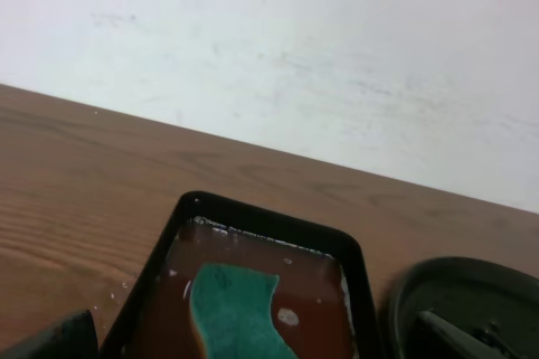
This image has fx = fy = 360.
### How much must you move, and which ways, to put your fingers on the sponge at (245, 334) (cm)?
0.5 cm left, 12.7 cm down, 12.0 cm forward.

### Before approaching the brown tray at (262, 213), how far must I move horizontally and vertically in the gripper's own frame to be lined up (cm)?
0.9 cm right, 10.5 cm down.

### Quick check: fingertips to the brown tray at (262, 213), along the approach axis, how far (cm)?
About 26.4 cm.

